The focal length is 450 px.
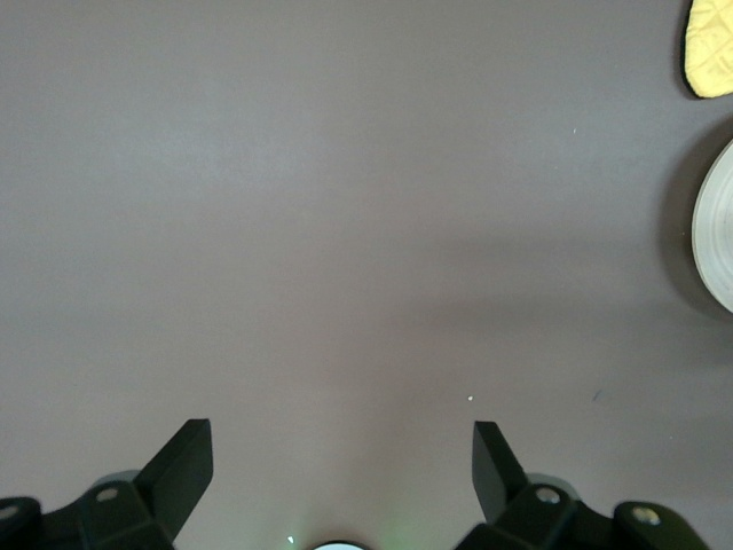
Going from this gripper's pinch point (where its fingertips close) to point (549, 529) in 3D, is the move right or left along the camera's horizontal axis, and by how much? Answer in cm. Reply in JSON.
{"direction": "right", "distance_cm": 4.8}

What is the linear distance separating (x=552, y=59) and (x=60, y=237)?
69.1cm

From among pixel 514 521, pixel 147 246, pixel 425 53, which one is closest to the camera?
pixel 514 521

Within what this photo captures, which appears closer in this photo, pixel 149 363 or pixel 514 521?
pixel 514 521

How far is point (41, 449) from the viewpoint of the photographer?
660 millimetres

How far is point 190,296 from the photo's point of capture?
615 mm

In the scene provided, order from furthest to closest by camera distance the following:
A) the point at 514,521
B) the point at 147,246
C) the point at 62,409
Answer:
the point at 62,409 > the point at 147,246 > the point at 514,521

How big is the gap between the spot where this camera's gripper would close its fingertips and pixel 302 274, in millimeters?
458

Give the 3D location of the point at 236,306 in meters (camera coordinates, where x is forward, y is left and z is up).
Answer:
(0.619, 0.186, -0.037)

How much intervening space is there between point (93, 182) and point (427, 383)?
1.751 ft

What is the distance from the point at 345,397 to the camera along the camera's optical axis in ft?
2.13

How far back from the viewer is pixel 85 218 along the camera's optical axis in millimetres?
592

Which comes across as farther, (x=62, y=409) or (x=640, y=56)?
(x=62, y=409)

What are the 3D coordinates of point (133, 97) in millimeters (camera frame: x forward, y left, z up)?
(563, 303, 233)

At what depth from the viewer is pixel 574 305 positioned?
2.051ft

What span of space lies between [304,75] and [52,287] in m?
0.45

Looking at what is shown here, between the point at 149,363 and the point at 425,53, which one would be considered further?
the point at 149,363

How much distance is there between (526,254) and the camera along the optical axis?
0.61 metres

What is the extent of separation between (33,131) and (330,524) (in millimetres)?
696

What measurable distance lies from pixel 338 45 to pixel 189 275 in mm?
360

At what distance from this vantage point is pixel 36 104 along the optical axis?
0.56 m

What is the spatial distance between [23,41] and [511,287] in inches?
27.59

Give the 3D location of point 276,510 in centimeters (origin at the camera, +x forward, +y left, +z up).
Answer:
(68.5, 14.5, -35.8)

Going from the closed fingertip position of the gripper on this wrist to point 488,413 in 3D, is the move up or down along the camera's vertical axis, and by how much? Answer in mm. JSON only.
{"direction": "down", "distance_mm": 135}

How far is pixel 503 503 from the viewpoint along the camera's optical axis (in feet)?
0.38

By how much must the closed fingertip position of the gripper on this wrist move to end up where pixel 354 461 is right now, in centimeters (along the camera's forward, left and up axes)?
(50.5, 1.3, -21.2)

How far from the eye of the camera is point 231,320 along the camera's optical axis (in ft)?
2.04
